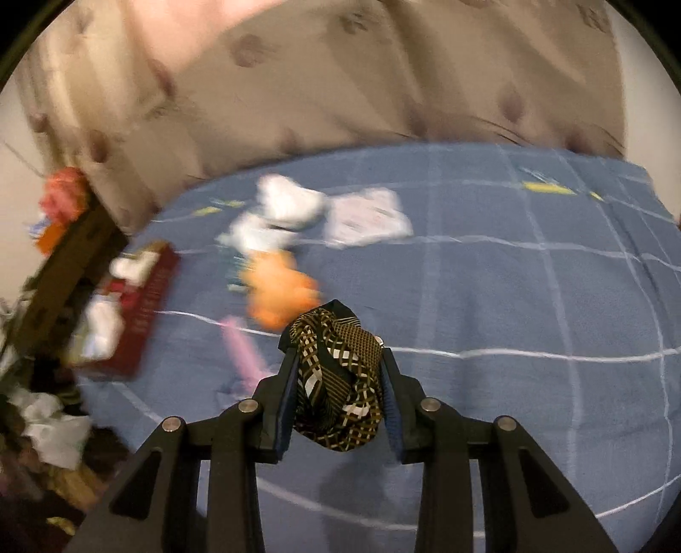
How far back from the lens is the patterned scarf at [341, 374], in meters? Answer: About 0.102 meters
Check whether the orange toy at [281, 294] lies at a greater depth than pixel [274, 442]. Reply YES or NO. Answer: YES
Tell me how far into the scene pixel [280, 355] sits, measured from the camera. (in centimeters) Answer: About 21.5 centimeters
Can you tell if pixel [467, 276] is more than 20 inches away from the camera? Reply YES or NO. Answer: NO
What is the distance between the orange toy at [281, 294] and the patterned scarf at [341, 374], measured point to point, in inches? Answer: About 4.8 inches
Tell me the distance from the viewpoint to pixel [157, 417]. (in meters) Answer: About 0.194 meters
